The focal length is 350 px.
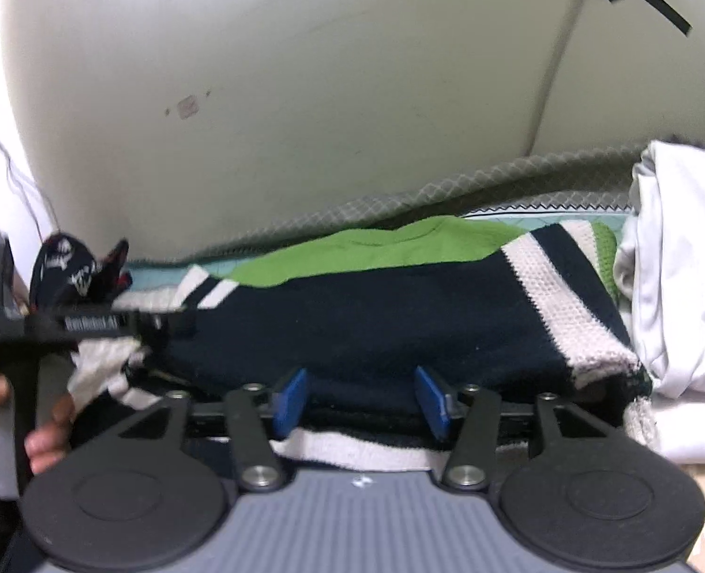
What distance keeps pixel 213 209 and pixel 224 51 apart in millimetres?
210

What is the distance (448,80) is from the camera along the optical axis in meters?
0.28

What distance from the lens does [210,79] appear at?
0.33 metres

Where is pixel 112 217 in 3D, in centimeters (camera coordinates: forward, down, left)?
(50.2, -12.4, 42.9)

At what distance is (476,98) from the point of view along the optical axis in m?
0.28

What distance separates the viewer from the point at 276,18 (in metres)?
0.27

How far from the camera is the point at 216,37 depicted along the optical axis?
0.963ft

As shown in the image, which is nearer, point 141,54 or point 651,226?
point 651,226

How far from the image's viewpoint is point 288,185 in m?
0.39

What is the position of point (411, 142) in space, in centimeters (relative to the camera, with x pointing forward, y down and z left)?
(32.3, -14.4, -5.8)

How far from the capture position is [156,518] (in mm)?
40

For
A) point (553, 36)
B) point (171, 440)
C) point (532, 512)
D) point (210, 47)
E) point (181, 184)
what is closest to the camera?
point (532, 512)

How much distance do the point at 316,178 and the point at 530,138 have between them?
232 mm

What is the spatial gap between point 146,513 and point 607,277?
0.767 ft

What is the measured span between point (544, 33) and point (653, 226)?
0.22m

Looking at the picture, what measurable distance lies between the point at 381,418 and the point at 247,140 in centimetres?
34.4

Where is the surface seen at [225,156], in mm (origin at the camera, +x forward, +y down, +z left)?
(383, -159, 156)

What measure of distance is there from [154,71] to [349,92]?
27.0cm

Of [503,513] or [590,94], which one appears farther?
[590,94]

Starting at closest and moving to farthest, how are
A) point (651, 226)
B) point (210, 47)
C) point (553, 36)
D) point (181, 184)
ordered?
point (651, 226) → point (553, 36) → point (210, 47) → point (181, 184)

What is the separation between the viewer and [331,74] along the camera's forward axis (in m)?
0.30

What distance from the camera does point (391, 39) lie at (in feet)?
0.87

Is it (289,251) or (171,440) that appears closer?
(171,440)
